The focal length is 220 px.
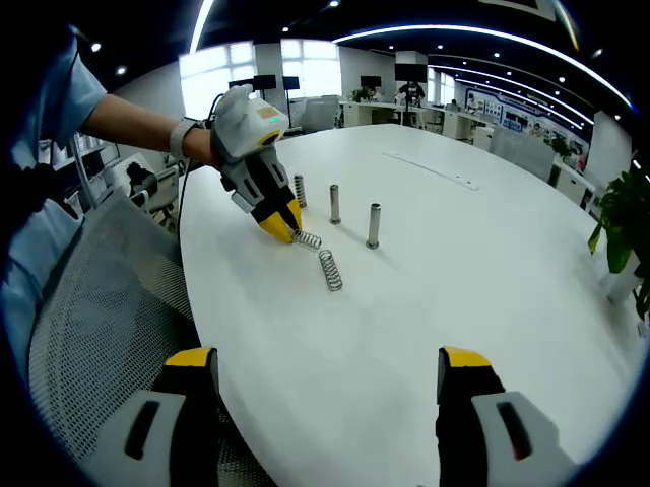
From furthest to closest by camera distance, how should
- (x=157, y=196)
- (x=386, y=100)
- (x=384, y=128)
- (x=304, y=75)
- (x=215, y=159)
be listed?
(x=386, y=100) > (x=304, y=75) > (x=157, y=196) > (x=384, y=128) > (x=215, y=159)

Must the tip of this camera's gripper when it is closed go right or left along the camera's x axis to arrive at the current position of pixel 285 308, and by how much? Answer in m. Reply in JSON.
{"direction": "left", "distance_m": 0.049}

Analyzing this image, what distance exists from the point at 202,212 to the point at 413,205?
1.361 feet

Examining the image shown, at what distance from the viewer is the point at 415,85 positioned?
10.121 ft

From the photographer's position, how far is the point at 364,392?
145mm

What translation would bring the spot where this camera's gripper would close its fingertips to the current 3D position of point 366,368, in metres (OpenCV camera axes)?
(0.028, 0.040, 0.035)

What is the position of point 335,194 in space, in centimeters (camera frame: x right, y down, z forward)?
(0.9, -7.7, 28.8)

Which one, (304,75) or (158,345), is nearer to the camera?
(158,345)

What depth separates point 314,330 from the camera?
0.192 m

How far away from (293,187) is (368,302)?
1.018ft

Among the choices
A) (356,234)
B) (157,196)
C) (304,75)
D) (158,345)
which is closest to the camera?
(158,345)

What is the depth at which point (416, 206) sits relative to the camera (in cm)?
34.9

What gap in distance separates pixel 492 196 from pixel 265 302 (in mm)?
518

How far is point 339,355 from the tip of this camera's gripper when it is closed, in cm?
5.7

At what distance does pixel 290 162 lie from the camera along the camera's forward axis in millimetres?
558

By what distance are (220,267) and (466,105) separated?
802.1 cm

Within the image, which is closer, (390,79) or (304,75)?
(304,75)

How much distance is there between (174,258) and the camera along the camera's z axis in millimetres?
313

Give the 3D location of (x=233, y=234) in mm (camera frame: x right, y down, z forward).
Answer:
(-153, -24, 316)

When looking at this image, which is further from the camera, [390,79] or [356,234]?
[390,79]

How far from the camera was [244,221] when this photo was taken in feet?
1.121

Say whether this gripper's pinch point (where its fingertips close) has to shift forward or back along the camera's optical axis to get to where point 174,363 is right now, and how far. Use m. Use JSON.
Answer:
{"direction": "back", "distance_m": 0.054}

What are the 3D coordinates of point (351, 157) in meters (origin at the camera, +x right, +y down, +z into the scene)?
(0.064, -0.261, 0.561)

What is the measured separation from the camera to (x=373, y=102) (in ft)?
11.670

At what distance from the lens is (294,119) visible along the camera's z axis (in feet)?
14.026

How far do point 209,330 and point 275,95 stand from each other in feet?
16.927

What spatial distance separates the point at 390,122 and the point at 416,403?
4.907m
